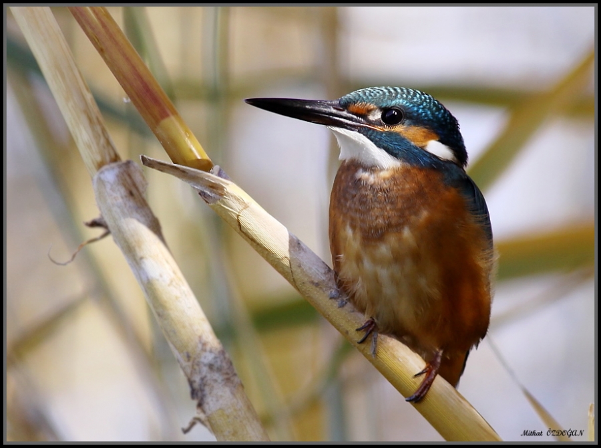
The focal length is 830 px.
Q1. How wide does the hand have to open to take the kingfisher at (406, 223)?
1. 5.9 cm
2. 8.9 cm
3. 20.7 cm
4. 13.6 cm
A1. 1.

